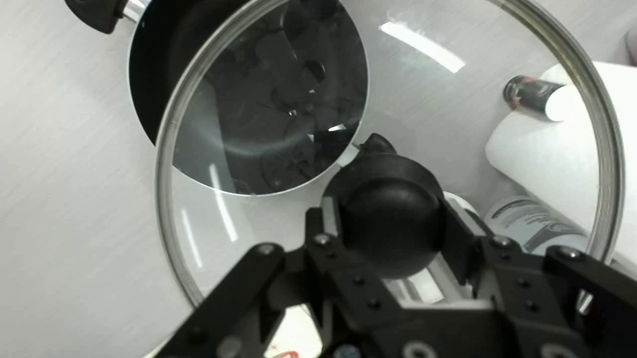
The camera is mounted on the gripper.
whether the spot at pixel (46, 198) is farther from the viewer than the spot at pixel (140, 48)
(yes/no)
Yes.
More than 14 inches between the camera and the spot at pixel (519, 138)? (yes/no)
Yes.
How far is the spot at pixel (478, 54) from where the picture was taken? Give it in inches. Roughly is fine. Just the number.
19
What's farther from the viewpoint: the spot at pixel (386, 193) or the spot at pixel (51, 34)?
spot at pixel (51, 34)
